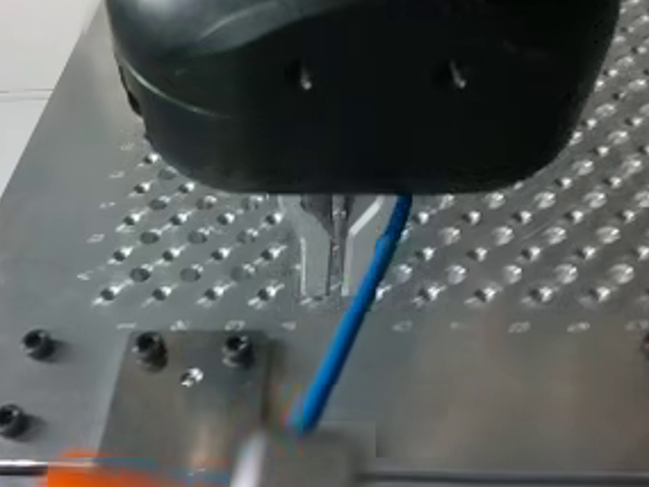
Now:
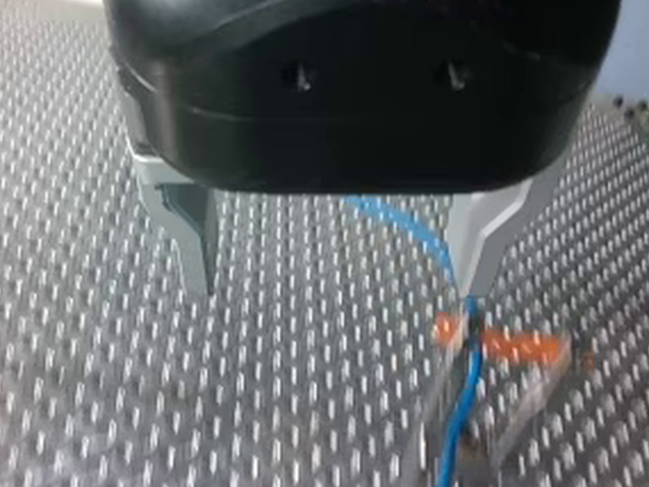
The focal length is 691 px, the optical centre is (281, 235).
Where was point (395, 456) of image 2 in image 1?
out of view
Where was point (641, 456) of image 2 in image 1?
out of view
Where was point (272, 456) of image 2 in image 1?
out of view
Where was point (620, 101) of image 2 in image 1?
out of view
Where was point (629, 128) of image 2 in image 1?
out of view
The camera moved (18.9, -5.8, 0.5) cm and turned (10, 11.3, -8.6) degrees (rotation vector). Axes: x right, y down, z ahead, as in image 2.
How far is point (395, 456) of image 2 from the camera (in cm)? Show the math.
Match in image 1: out of view, so can't triangulate
Estimated depth ≈ 35.2 cm
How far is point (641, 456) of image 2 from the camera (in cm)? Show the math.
Match in image 1: out of view, so can't triangulate
Estimated depth ≈ 38.2 cm
